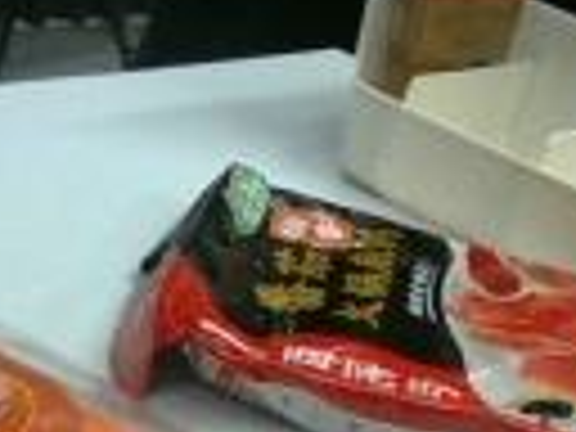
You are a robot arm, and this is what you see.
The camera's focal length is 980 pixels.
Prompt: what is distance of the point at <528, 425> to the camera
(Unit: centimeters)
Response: approximately 27.8 centimeters

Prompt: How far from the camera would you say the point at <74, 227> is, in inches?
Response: approximately 15.2 inches

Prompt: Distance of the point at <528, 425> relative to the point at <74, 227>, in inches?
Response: approximately 7.7 inches

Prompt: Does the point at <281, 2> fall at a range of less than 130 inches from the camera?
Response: yes

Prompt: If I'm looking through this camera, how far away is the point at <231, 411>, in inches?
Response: approximately 11.9 inches

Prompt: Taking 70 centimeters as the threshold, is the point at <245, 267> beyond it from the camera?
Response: no

